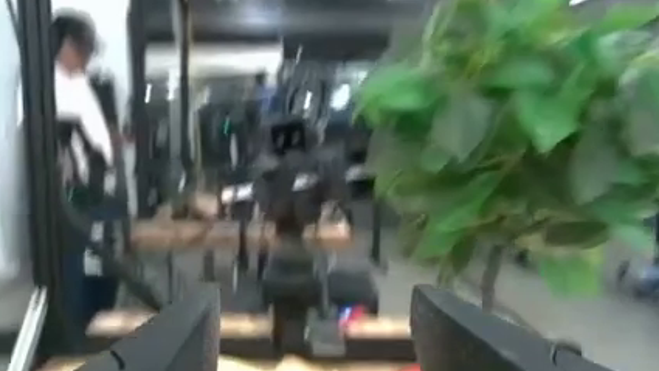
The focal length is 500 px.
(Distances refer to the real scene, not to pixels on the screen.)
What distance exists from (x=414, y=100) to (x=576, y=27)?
3.40 inches

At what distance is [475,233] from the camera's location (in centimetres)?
30.1

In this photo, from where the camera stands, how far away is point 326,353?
0.752 metres

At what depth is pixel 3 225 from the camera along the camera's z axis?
3.478 metres

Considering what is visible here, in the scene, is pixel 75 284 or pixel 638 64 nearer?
pixel 638 64

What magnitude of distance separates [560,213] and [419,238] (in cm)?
7.6

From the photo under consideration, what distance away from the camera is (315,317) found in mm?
791

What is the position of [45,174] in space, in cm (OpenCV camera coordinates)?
(-40.9, -1.7, 69.5)

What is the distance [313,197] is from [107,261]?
332 millimetres

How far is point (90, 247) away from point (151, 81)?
125.47 inches

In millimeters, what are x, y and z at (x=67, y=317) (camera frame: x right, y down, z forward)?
(-402, 201, 729)

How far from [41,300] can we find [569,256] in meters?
0.704

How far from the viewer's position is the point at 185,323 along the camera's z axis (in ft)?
0.265

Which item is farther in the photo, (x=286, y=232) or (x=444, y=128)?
(x=286, y=232)

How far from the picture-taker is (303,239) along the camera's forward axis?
73.0 cm

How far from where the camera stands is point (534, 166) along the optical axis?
0.892 feet

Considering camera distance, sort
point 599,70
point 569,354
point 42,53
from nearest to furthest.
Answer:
1. point 569,354
2. point 599,70
3. point 42,53

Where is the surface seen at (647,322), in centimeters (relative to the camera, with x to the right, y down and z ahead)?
(211.5, 91.7, 352.3)

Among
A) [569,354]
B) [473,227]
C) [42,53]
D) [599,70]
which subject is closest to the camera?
[569,354]

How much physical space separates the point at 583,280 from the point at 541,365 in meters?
0.298

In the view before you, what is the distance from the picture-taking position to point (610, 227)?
0.293 metres

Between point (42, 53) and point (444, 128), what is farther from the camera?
point (42, 53)

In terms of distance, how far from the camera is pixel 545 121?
0.253 metres
